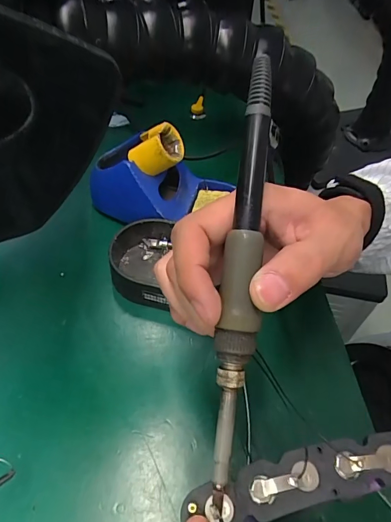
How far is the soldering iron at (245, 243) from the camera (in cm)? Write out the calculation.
Opposite edges: (266, 41), (215, 504)
True size parallel to the image plane ≈ 21.6 cm
Apparent size = √((266 - 215)² + (504 - 41)²) = 466 px
Focal length ≈ 380 px
Depth = focal length × true size / apparent size = 380 × 21.6 / 466 = 17.6 cm
